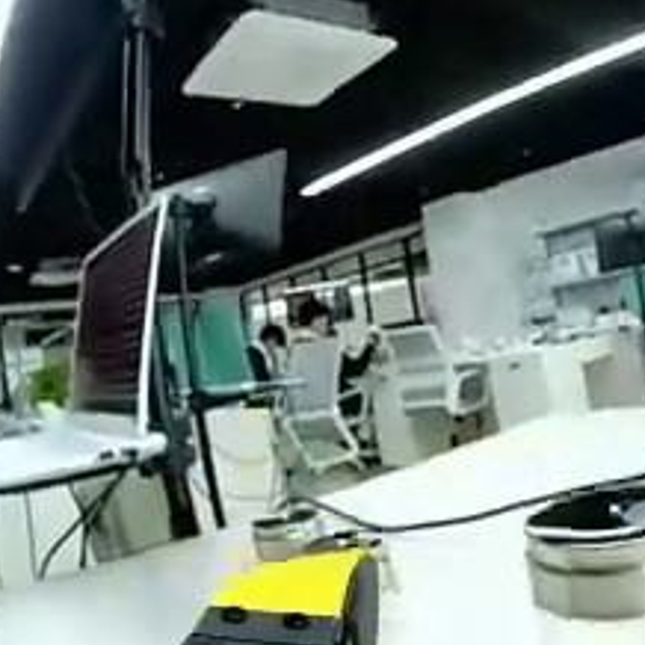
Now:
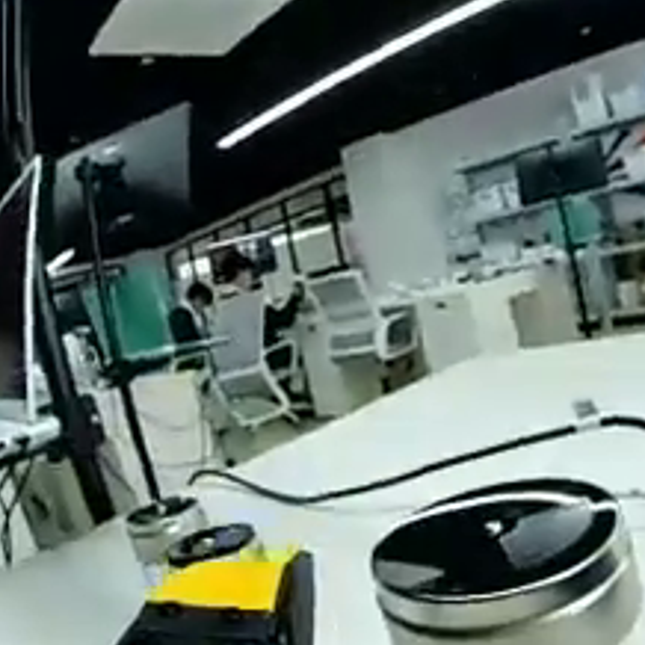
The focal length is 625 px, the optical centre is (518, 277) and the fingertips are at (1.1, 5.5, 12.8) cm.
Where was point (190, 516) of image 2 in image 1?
[311, 525]
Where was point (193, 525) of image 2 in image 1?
[313, 533]
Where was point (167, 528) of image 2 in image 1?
[290, 533]
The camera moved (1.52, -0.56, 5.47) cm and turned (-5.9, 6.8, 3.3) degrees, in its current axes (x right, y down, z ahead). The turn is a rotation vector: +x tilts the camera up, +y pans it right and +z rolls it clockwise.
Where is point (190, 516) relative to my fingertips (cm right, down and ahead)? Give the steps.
Same point in image 1: (311, 525)
Lens distortion: too large to triangulate
Depth by eye ~ 26.8 cm
Right of the camera ~ -16.6 cm
Down from the camera ~ 12.1 cm
From the fingertips = (right, down, depth) - fingertips = (-16.6, 12.1, 26.8) - (1.1, 5.5, 12.8) = (-17.7, 6.6, 14.0) cm
Between the fingers? no
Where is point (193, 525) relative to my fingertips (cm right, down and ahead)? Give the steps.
Same point in image 1: (313, 533)
Lens distortion: too large to triangulate
Depth by eye ~ 26.6 cm
Right of the camera ~ -16.3 cm
Down from the camera ~ 12.5 cm
From the fingertips = (right, down, depth) - fingertips = (-16.3, 12.5, 26.6) - (1.1, 5.5, 12.8) = (-17.4, 7.0, 13.8) cm
Between the fingers? no
